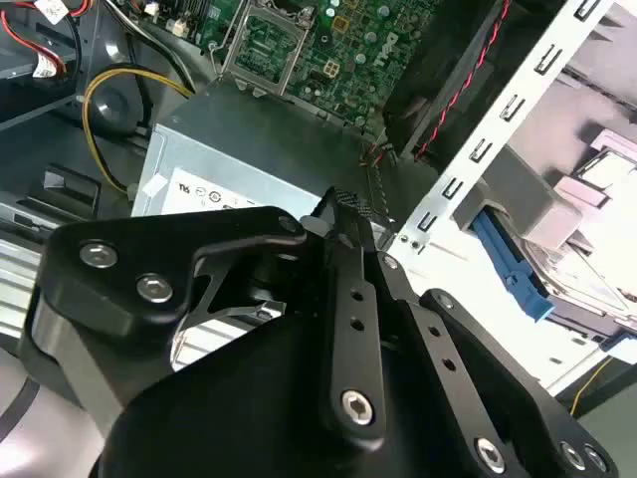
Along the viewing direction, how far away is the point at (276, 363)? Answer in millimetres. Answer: 75 mm or so.
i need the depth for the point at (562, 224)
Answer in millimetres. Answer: Roughly 234 mm from the viewpoint.
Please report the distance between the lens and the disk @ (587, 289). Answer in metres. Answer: I'd say 0.283 m.
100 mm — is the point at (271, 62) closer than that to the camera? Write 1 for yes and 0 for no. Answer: 0
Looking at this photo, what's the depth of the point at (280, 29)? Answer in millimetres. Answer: Maybe 296 mm.
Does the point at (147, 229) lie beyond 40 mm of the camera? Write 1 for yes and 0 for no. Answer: 1
